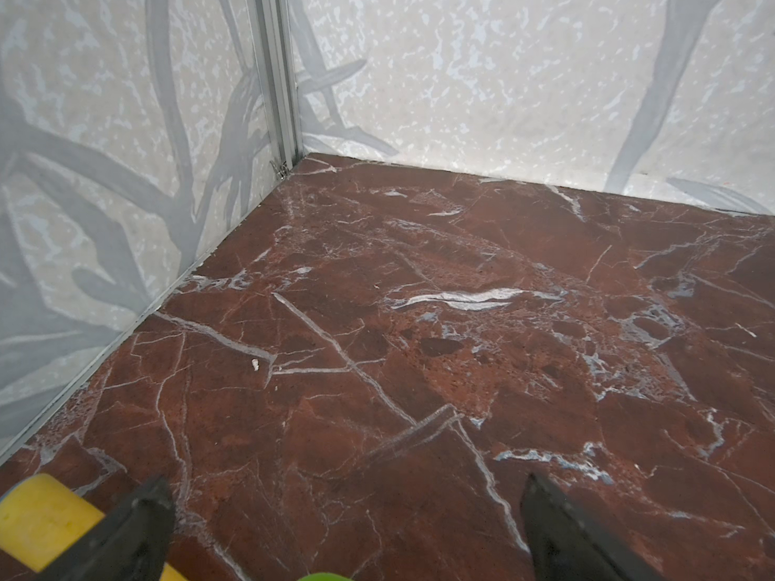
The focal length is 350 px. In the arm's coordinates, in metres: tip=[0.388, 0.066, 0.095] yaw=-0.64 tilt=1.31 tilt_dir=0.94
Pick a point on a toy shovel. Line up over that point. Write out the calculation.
Toy shovel: at (37, 526)
Spot straight below the gripper: (351, 576)
Offset right in the image ≈ -0.122 m
Offset up in the image ≈ 0.011 m
Image right, in the arm's axes = (cos(yaw), sin(yaw)) = (cos(-0.64), sin(-0.64)) = (0.802, -0.597)
Image up, in the arm's axes = (-sin(yaw), cos(yaw)) = (0.597, 0.802)
Move = offset right · image right + offset up · image up = -0.122 · (0.802, -0.597) + 0.011 · (0.597, 0.802) = (-0.091, 0.082) m
New position = tip + move = (0.388, 0.066) + (-0.091, 0.082) = (0.297, 0.148) m
Distance to move = √((-0.091)² + 0.082²) = 0.122 m
Lined up before moving (within 0.02 m)? 0.122 ≥ 0.02, so no
